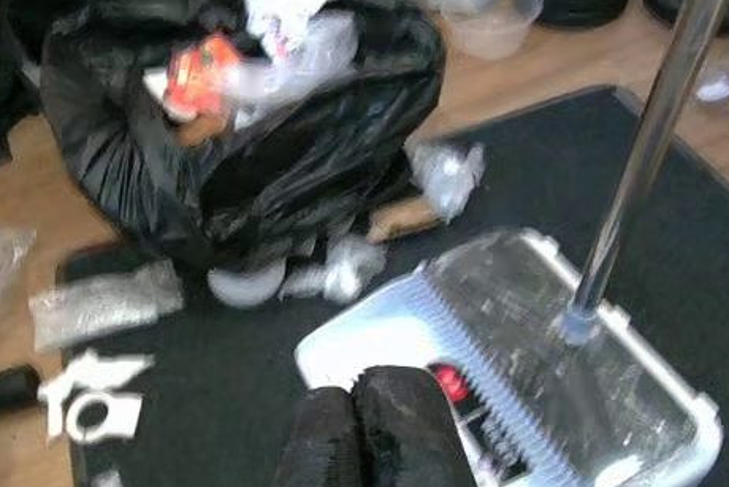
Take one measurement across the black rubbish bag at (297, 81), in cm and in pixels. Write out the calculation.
True size ≈ 48.7 cm
Edges: (72, 175), (432, 25)
Apparent size = √((432 − 72)² + (175 − 25)²) = 390 px
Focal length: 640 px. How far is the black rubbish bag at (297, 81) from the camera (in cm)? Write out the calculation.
Distance = focal length × true size ÷ apparent size = 640 × 48.7 ÷ 390 = 79.9 cm
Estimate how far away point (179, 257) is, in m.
0.76
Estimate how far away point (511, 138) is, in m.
0.99
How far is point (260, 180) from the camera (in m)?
0.81
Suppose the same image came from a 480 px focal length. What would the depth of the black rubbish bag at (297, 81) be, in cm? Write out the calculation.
Distance = focal length × true size ÷ apparent size = 480 × 48.7 ÷ 390 = 59.9 cm
